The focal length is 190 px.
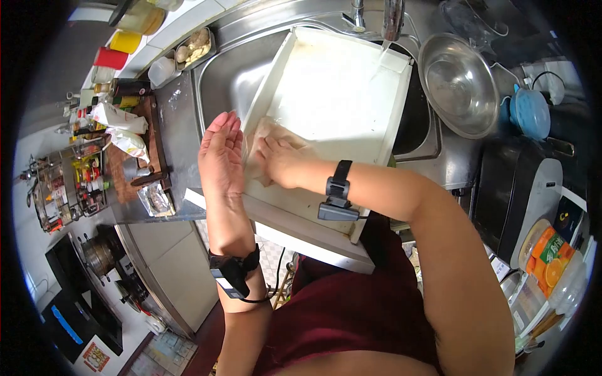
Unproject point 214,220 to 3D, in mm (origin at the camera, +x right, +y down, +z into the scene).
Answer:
(-127, 38, 240)

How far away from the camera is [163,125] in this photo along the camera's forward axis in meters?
0.484

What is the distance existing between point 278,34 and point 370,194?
0.483 metres

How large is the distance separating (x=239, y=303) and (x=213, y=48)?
0.609 m

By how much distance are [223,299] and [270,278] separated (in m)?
1.408

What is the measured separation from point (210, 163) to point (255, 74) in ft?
1.715

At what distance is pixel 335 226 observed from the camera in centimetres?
42.9

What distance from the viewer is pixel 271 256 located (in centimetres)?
151.3

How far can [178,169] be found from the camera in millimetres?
526

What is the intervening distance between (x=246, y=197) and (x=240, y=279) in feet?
0.789

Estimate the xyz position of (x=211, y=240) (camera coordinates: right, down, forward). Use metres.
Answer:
(-0.141, 0.069, 0.251)

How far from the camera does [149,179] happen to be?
51.8 cm

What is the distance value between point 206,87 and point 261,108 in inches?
13.47

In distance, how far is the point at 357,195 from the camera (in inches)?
11.07

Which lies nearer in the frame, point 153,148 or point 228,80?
point 153,148

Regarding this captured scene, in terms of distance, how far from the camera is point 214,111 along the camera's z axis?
0.607 metres

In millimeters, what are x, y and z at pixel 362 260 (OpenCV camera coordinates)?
(84, 104, 276)

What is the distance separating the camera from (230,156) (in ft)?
0.945

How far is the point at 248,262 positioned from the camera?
0.265 m
